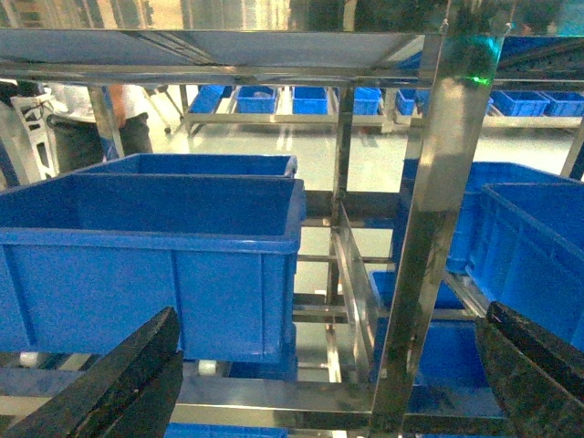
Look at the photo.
**Question:** Range to pixel (65, 276) (cm)? Digits only.
**Answer:** 42.7

**Question:** If you measured straight from the crate at (155, 265) to pixel (65, 276) with a ruler, what would you get (cm)? Digits only.
**Answer:** 11.3

**Question:** What is the depth value of pixel (291, 252) (cm)? Digits only.
**Answer:** 39.3

